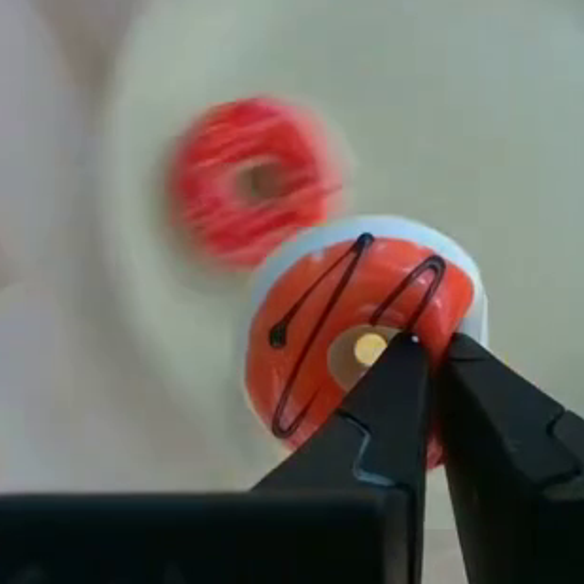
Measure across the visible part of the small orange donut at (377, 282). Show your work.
Real size ≈ 4.4 cm
Opposite edges: (246, 383), (453, 262)
Apparent size = sqrt((453 - 246)^2 + (383 - 262)^2) = 240 px
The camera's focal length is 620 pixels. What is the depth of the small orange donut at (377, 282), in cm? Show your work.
Depth = focal length * real size / apparent size = 620 * 4.4 / 240 = 11.4 cm
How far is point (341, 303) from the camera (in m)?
0.105
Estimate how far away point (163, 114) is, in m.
0.185
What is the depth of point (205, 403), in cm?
20.2
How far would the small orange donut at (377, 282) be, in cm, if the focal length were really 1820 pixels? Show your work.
Depth = focal length * real size / apparent size = 1820 * 4.4 / 240 = 33.4 cm
